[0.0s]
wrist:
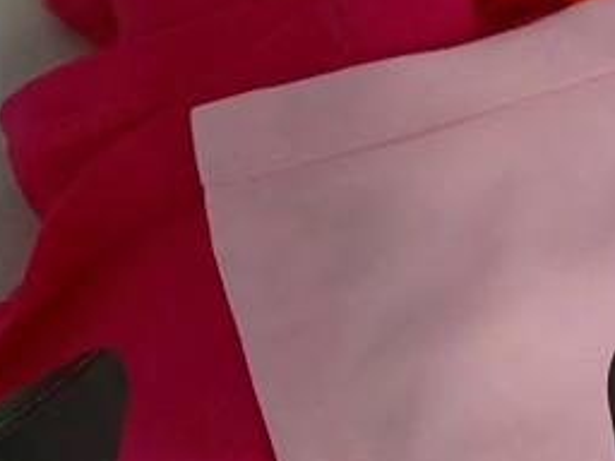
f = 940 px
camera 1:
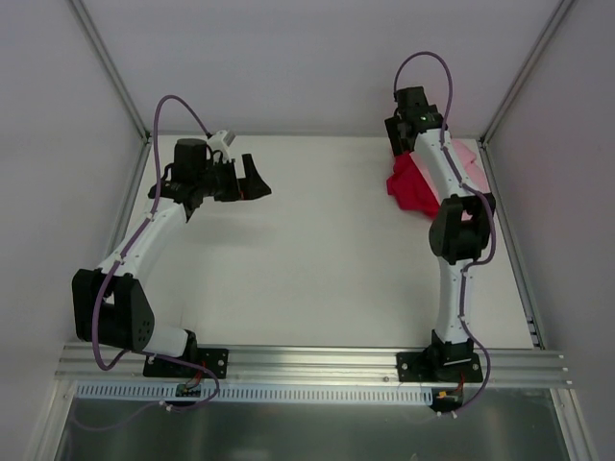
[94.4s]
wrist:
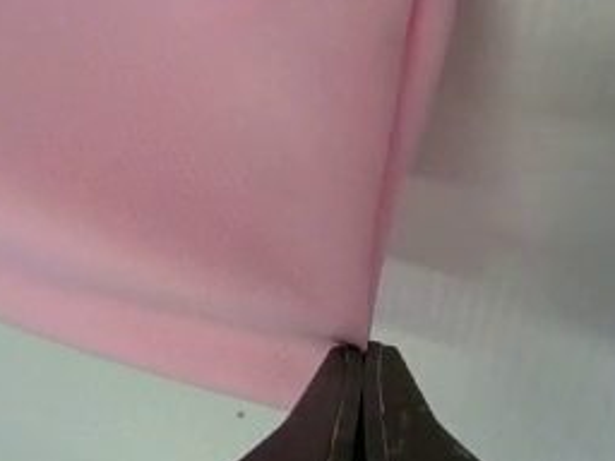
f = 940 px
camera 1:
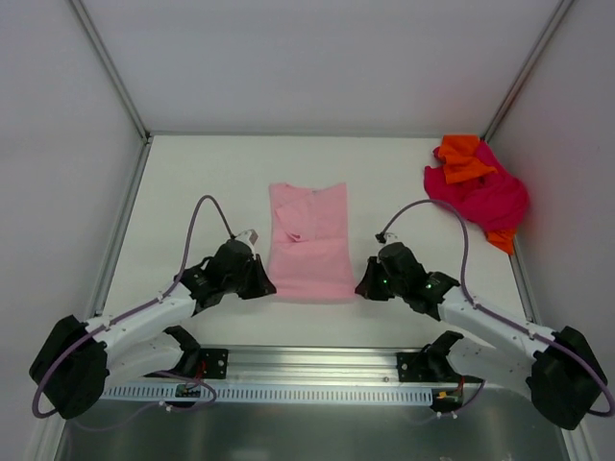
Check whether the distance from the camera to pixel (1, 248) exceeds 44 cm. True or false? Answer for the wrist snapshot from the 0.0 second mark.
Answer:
false
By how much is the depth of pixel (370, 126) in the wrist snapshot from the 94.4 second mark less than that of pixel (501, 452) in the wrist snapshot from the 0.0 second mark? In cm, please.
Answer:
4.7 cm
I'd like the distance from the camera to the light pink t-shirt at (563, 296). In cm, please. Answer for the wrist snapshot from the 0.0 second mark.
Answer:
roughly 21.2 cm
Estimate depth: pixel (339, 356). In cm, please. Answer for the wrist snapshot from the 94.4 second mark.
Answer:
roughly 13.8 cm
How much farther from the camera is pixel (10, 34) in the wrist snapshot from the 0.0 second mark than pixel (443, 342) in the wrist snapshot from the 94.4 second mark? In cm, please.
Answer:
8.2 cm
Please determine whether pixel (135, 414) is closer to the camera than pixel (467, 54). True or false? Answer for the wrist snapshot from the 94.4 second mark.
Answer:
false
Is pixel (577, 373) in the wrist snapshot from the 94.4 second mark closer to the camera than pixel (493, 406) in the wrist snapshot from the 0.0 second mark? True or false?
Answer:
true
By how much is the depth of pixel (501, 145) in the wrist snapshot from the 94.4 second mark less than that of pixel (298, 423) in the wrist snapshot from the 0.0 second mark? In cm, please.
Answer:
2.8 cm
